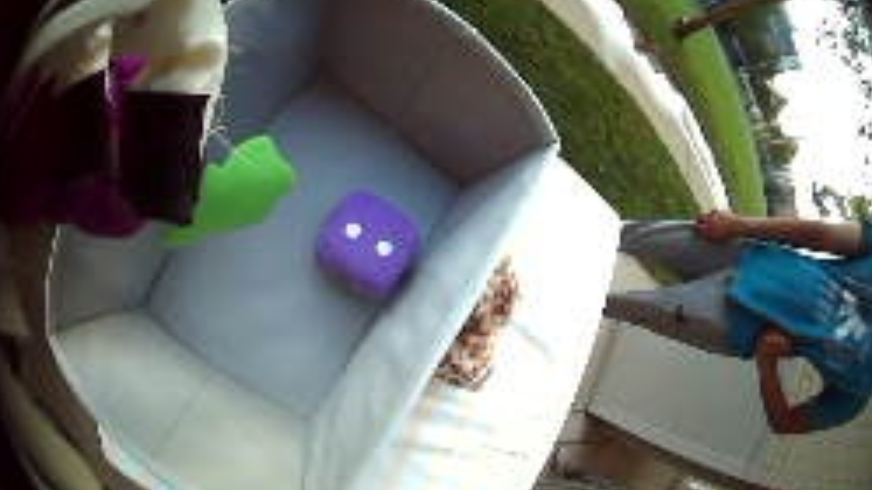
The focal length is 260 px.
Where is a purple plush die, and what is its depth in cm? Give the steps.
Pixel: (365, 239)
Edge pixels: (326, 219), (407, 267)
Size in the image = √((407 − 326)² + (267 − 219)²) = 94 px
Physical size ≈ 7.5 cm
Distance from the camera = focal length × physical size ÷ size in the image = 260 × 7.5 ÷ 94 = 20.7 cm
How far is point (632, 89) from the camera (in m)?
1.97
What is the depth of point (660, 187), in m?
2.07
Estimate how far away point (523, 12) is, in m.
1.38
